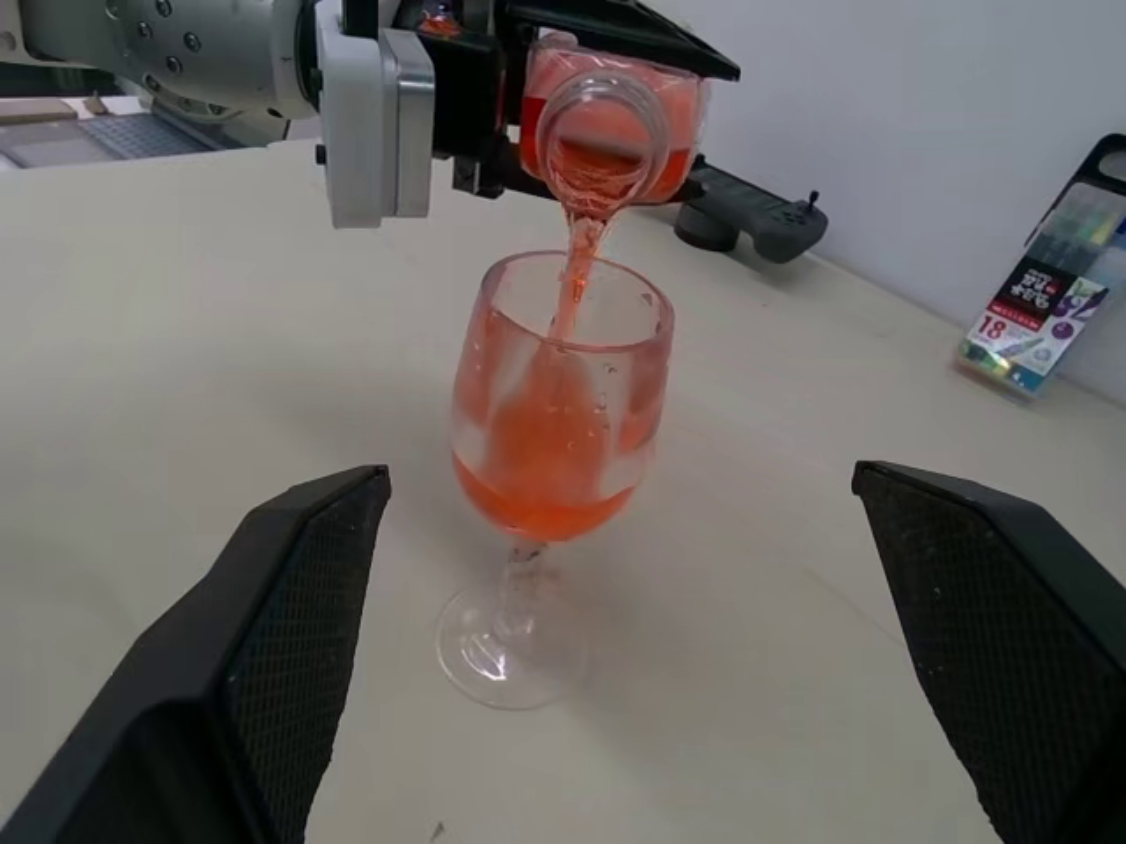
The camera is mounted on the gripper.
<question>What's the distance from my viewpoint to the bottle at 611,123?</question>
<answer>18.9 cm.</answer>
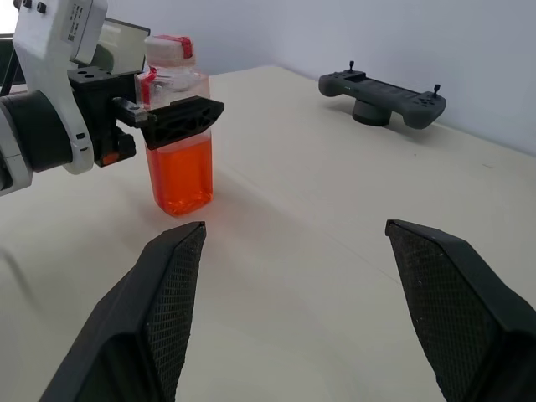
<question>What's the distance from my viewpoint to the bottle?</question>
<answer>29.3 cm.</answer>
